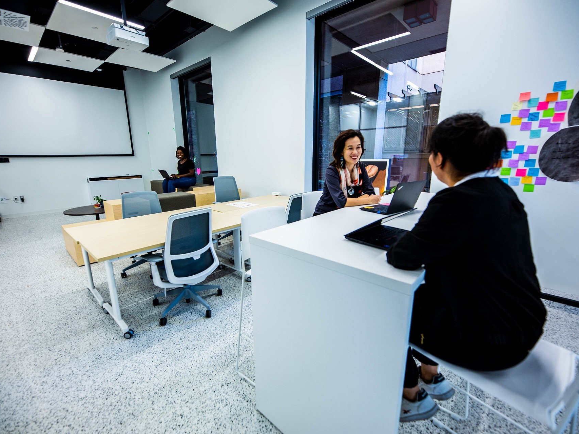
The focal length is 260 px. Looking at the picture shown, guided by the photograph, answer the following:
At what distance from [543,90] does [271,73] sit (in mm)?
3196

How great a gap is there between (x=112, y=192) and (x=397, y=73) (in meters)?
7.01

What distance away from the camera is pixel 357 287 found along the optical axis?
35.2 inches

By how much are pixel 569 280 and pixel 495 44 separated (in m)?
2.08

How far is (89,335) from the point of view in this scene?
1994 millimetres

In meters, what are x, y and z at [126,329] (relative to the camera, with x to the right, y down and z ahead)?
(-1.27, 0.87, 1.97)

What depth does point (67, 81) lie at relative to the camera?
5.93 metres

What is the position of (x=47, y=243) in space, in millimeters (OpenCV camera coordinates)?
(-3881, 420, 4009)

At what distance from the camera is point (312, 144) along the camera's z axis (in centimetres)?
389

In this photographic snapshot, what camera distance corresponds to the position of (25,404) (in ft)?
4.73

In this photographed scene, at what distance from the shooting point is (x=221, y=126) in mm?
5048

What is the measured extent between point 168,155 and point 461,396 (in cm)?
718

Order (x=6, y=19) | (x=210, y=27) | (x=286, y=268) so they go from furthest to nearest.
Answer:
(x=210, y=27), (x=6, y=19), (x=286, y=268)

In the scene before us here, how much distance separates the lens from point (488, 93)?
229 cm

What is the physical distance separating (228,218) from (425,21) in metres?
3.08

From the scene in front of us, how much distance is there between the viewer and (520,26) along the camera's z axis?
2099mm

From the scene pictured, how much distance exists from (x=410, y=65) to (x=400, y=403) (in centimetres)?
336

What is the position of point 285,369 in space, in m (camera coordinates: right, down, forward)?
(-0.02, 0.71, 1.19)

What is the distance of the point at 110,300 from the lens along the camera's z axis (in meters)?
2.40

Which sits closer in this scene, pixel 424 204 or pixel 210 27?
pixel 424 204

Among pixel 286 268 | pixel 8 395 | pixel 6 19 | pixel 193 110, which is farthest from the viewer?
pixel 193 110

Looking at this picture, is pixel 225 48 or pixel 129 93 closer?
pixel 225 48

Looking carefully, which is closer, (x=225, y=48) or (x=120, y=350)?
(x=120, y=350)
